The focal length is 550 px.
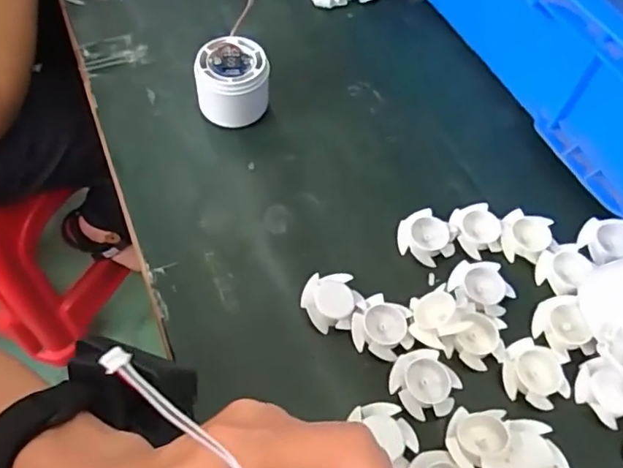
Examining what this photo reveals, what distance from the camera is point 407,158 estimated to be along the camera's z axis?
1.529 feet

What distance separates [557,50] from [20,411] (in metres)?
0.419

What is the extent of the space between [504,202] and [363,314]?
145 millimetres

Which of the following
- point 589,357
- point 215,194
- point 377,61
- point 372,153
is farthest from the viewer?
point 377,61

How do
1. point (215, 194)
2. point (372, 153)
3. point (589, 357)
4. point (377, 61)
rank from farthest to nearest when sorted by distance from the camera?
point (377, 61) → point (372, 153) → point (215, 194) → point (589, 357)

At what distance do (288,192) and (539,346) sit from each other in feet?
0.659

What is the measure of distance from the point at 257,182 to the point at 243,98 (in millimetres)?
66

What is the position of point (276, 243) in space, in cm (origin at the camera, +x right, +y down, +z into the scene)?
(-2.7, 0.6, 40.3)

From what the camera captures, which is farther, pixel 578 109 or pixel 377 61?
pixel 377 61

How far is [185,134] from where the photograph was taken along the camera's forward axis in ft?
1.475

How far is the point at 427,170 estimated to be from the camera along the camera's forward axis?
0.456 metres

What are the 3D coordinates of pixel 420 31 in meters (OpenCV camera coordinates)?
(0.104, -0.198, 0.538)

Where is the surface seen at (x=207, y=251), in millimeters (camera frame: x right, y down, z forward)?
(-75, 11, 392)

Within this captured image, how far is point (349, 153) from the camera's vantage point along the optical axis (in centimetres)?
46.2

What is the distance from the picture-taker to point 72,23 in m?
0.523

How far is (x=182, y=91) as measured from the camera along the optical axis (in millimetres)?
470

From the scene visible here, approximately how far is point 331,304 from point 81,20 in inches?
14.95

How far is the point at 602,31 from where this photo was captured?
37.8cm

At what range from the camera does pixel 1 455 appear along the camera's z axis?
0.230 metres

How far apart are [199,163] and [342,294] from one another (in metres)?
0.156

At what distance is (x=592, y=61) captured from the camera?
1.303ft

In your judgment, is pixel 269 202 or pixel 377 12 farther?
pixel 377 12

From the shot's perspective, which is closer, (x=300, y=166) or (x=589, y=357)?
(x=589, y=357)
